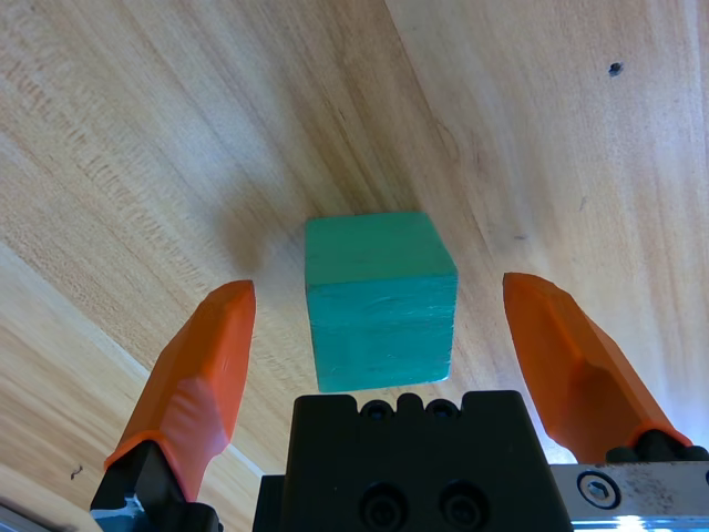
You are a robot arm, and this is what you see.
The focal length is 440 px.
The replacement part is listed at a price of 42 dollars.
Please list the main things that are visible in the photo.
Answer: The photo shows a teal-green cube, a wooden surface, two orange gripper fingers and a black gripper body.
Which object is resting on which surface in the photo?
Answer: A teal-green cube is resting on a wooden surface.
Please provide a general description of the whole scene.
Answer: The photo looks down on a light wooden surface with a teal-green cube near the centre. Two orange gripper fingers extend from the lower left and lower right, on either side of the cube. A black part of the gripper is visible at the bottom.
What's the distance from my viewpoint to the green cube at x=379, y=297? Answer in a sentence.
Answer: I'd estimate 11.5 centimetres.
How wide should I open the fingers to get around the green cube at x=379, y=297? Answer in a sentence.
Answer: I'd estimate 4.0 centimetres.
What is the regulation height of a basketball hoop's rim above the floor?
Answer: 10 feet (about 3.05 metres)
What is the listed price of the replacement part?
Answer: 42 dollars
